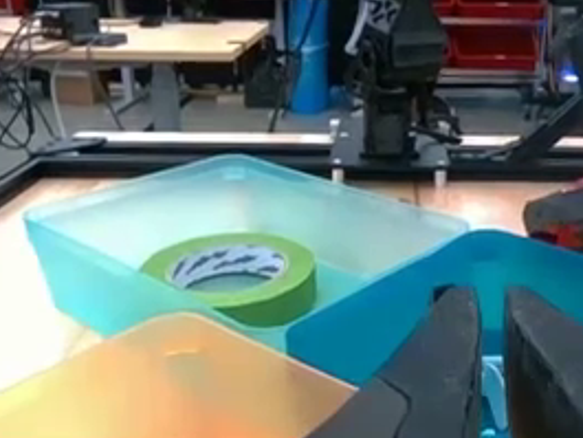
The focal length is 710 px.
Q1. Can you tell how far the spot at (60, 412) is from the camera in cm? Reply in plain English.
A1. Its depth is about 33.4 centimetres.

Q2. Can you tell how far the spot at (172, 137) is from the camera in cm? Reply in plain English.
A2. Its depth is about 86.3 centimetres.

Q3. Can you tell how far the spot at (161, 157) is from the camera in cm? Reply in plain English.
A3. Its depth is about 81.4 centimetres.

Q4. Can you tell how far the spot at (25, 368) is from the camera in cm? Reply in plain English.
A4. Its depth is about 46.2 centimetres.

